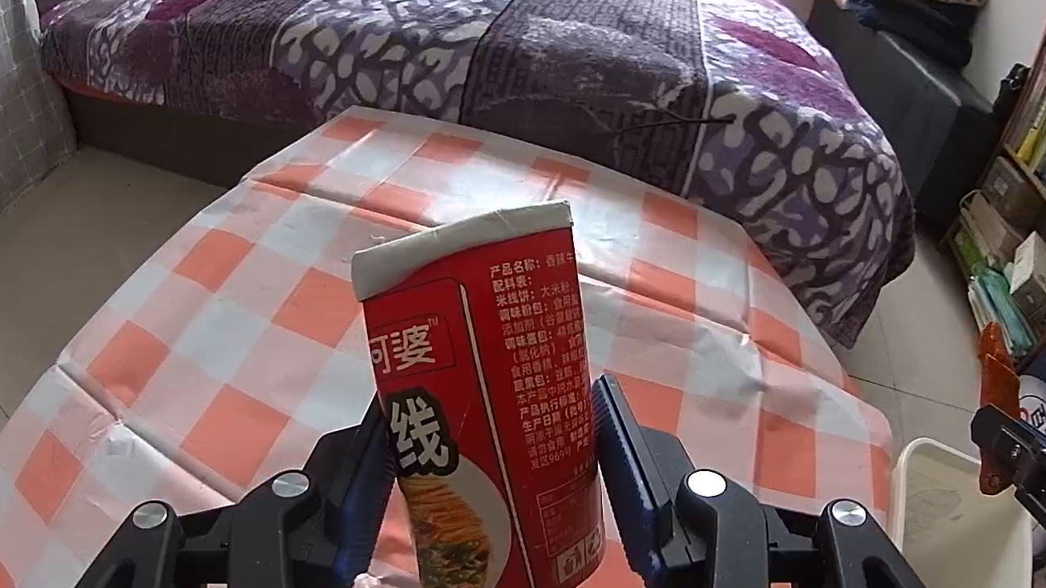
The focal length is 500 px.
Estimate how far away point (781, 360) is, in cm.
34.1
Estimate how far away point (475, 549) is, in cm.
9.1
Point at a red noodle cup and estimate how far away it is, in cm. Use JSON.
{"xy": [475, 326], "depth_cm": 9.2}
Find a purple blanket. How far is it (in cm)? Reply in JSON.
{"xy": [671, 73], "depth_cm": 48.3}
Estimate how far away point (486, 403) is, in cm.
9.2
